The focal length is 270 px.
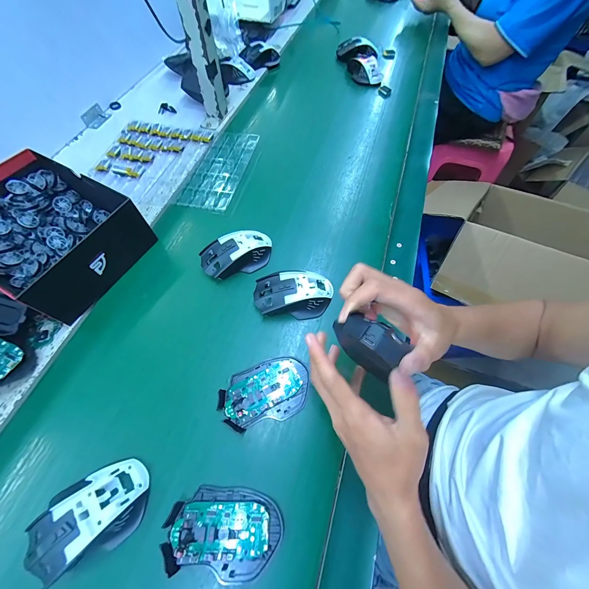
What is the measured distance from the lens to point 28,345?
0.374 metres

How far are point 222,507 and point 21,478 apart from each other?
0.232m

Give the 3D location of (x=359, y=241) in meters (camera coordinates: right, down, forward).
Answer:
(0.112, -0.091, 0.468)

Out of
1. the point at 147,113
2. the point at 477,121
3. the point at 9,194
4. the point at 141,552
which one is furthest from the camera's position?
the point at 477,121

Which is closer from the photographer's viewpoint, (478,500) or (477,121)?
(478,500)

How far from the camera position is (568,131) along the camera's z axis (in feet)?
4.508

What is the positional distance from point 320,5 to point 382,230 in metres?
0.983

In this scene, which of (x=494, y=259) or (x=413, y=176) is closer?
(x=413, y=176)

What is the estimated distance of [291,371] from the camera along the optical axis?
35.4cm

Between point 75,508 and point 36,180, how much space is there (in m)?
0.494

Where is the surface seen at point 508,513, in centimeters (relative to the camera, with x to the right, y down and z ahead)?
(21.1, 21.7, 26.8)

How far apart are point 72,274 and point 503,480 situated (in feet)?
1.863

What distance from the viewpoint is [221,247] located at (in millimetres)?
417

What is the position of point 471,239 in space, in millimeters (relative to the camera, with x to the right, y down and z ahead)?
(408, -128, 625)

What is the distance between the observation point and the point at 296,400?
341 mm

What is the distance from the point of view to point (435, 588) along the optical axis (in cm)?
23.9

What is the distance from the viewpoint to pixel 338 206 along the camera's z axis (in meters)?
0.504

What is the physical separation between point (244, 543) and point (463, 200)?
1028mm

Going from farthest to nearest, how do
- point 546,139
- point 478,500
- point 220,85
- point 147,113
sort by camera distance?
1. point 546,139
2. point 147,113
3. point 220,85
4. point 478,500

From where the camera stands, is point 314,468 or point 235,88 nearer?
point 314,468

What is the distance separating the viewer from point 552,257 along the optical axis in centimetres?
56.7

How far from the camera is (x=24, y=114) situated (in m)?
0.638

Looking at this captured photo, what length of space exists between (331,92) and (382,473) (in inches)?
35.73
